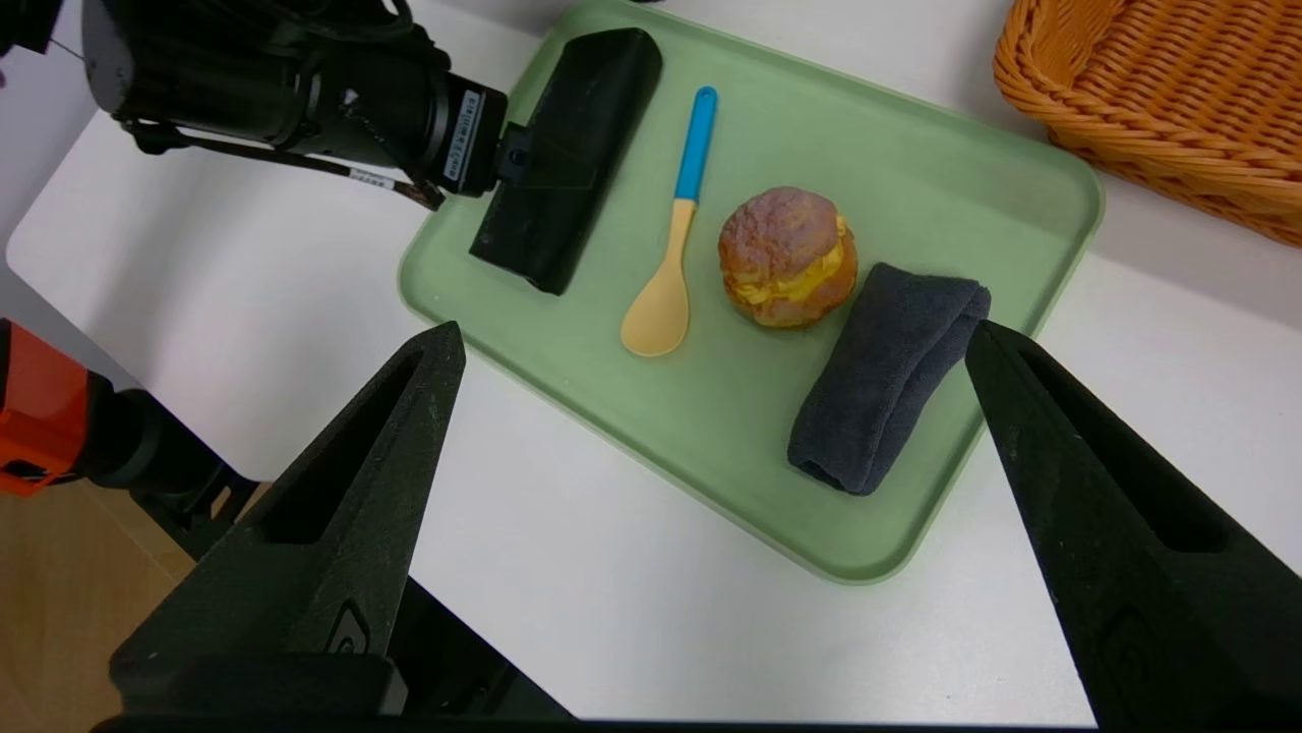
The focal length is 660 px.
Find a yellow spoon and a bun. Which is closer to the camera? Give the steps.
Yellow spoon: at (657, 317), depth ≈ 41.2 cm
Bun: at (788, 258), depth ≈ 34.5 cm
Comparison: 34.5 < 41.2
Closer: bun
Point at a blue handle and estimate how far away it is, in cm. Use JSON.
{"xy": [707, 98], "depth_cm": 42.5}
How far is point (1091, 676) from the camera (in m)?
0.08
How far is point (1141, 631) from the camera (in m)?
0.07
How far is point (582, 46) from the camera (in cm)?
44.8
